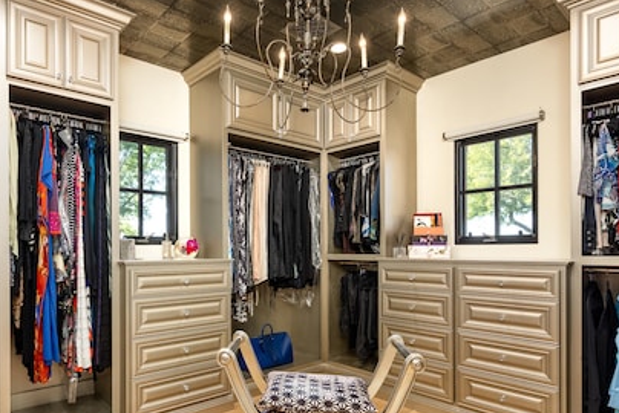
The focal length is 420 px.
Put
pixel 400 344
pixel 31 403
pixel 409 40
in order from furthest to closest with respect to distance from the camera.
pixel 409 40 → pixel 31 403 → pixel 400 344

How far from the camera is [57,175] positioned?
91.1 inches

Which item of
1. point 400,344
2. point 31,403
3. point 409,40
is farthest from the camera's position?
point 409,40

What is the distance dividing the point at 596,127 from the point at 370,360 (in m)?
2.25

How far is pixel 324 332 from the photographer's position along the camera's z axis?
358 cm

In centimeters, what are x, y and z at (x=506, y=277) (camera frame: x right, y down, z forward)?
(116, 45, 267)

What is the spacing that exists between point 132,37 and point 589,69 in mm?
2718

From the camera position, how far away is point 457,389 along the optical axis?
2795 millimetres

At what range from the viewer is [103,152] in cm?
255

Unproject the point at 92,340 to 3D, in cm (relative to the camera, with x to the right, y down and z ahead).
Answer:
(-130, 80, 230)

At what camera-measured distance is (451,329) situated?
2.85 meters

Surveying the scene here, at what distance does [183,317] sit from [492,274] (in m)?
1.96

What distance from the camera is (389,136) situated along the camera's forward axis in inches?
136

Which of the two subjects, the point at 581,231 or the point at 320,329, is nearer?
the point at 581,231

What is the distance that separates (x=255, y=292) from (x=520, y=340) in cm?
188

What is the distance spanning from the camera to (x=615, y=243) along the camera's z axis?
8.36 ft

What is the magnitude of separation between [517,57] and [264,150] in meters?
1.93

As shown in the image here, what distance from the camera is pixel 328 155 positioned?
383 cm

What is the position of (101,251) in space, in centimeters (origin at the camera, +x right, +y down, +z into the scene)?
(-126, 27, 237)

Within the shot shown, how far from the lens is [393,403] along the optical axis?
159 centimetres

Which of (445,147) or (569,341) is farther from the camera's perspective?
(445,147)

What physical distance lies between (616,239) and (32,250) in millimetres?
3223

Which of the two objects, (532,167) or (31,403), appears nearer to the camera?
(31,403)
